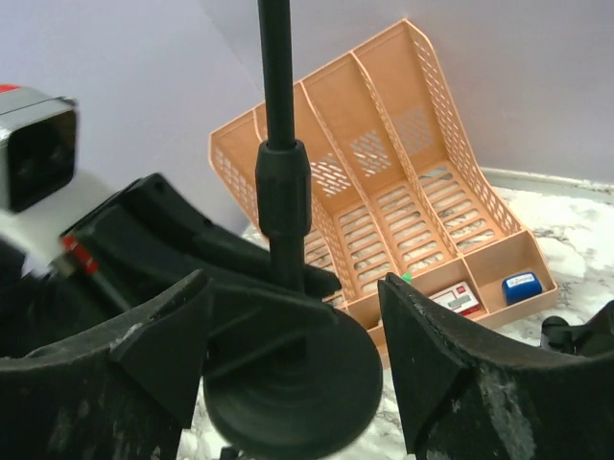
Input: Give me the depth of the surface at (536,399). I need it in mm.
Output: The camera is 49 millimeters from the surface at (536,399).
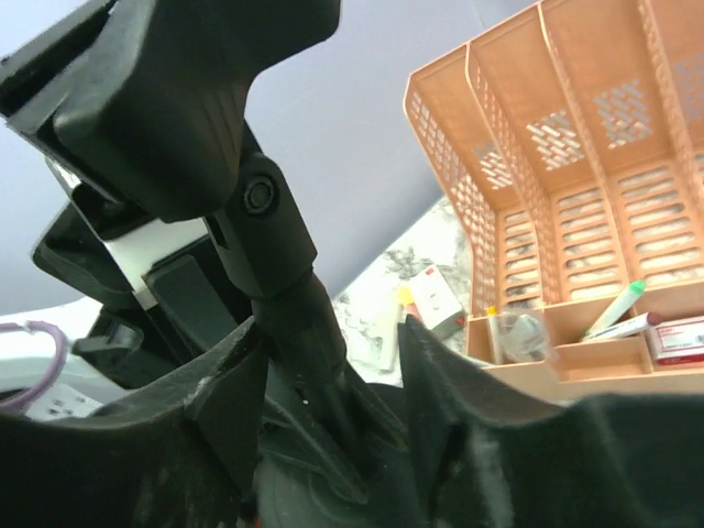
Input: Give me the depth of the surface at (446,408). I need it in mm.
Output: The camera is 72 millimeters from the surface at (446,408).
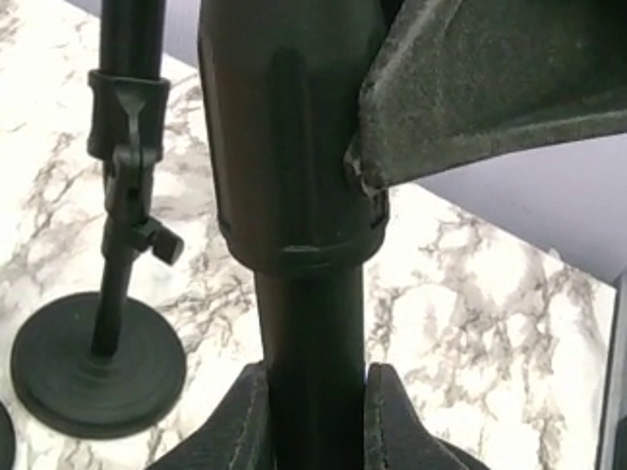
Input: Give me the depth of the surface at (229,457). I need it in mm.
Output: The camera is 95 millimeters from the surface at (229,457).
